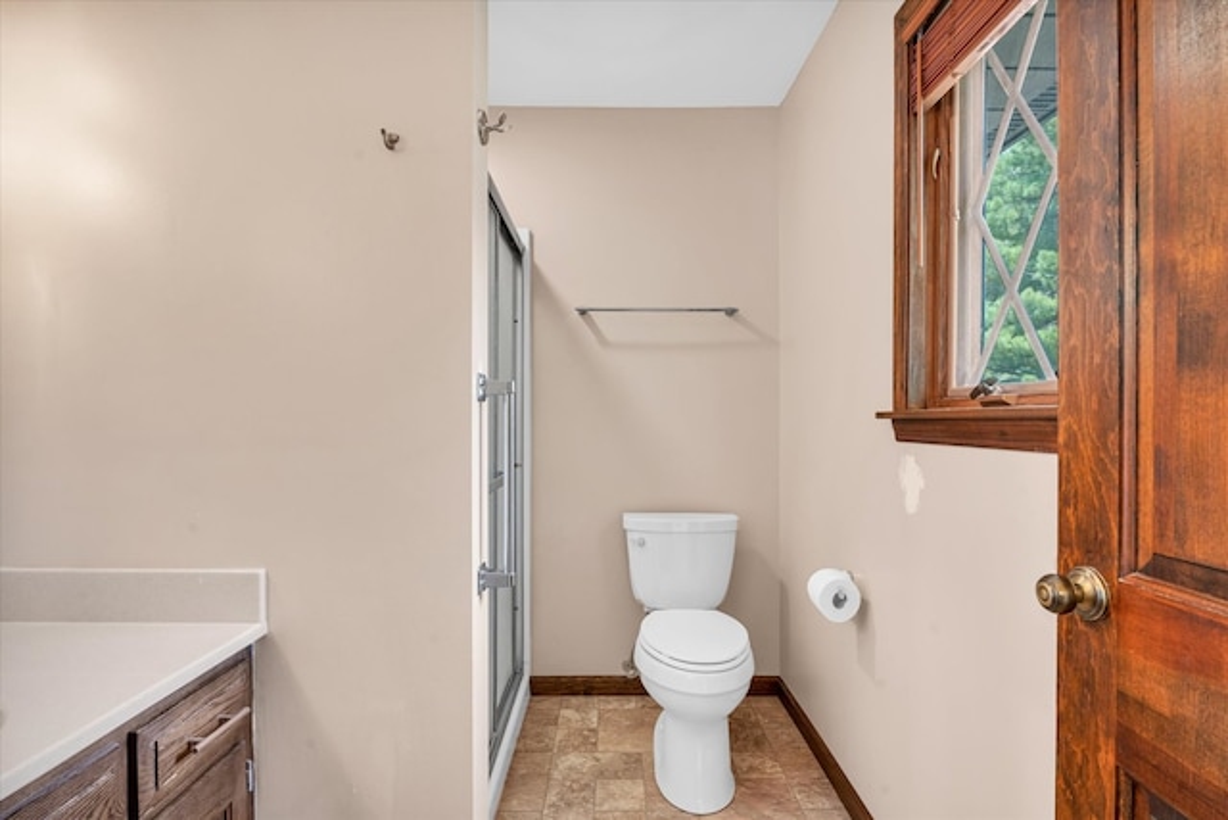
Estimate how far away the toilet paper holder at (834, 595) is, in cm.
181.6
